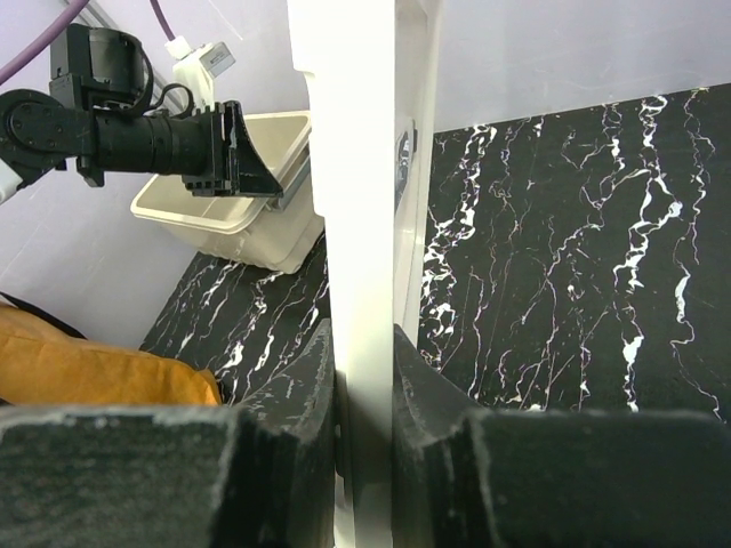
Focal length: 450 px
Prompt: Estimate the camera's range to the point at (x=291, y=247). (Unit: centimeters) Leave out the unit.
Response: 66

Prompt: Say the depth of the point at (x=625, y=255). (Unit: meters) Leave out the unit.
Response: 0.44

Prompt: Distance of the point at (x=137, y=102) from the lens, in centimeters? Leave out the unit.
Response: 41

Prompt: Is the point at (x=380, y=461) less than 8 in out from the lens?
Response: yes

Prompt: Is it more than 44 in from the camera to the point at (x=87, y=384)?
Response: no

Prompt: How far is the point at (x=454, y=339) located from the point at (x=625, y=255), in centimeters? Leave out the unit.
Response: 19

